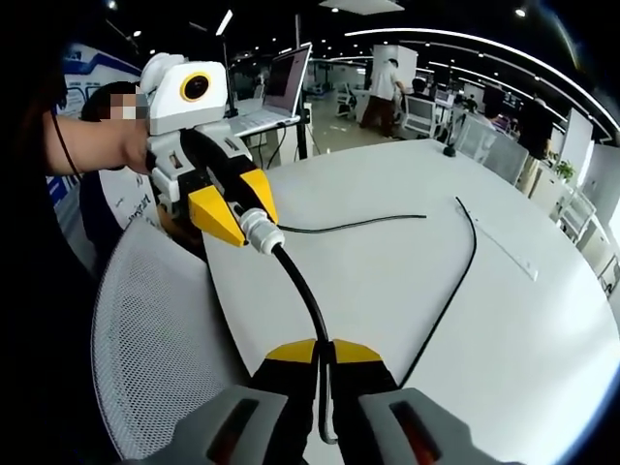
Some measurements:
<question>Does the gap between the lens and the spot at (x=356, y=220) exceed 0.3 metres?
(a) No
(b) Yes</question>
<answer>b</answer>
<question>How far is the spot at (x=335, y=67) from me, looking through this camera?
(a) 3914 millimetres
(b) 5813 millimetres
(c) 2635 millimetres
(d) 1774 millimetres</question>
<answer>a</answer>
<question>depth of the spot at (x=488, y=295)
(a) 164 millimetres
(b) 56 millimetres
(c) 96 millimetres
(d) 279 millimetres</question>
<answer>d</answer>
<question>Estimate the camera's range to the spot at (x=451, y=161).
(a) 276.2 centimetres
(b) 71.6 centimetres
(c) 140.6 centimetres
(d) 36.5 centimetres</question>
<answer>b</answer>
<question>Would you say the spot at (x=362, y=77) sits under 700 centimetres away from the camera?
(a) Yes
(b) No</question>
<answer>a</answer>
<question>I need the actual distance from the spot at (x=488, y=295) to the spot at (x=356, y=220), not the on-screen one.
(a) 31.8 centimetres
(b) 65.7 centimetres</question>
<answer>a</answer>
